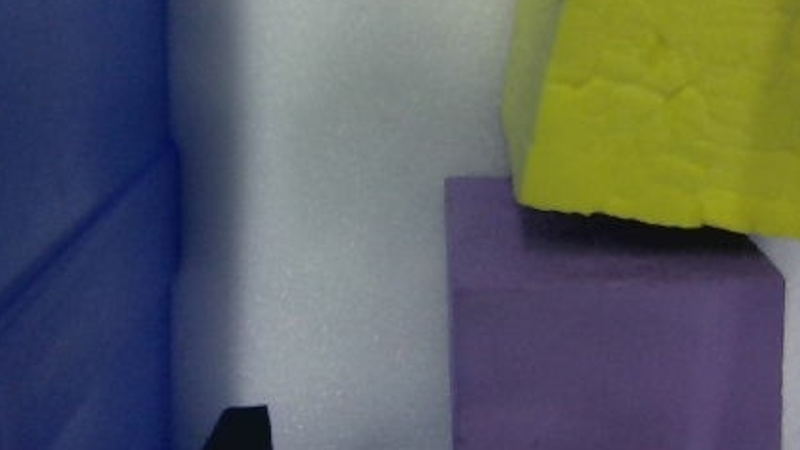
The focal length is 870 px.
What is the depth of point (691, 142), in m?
0.142
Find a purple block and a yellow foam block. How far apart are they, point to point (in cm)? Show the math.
Purple block: at (616, 345), depth ~ 15.1 cm
Yellow foam block: at (725, 4), depth ~ 13.7 cm
Offset across the image ~ 5.9 cm
Depth offset = 15.1 - 13.7 = 1.4 cm
Distance = sqrt(offset across the image**2 + depth offset**2) = sqrt(5.9**2 + 1.4**2) = 6.1 cm
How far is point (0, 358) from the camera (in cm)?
13.0
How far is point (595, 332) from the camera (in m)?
0.151
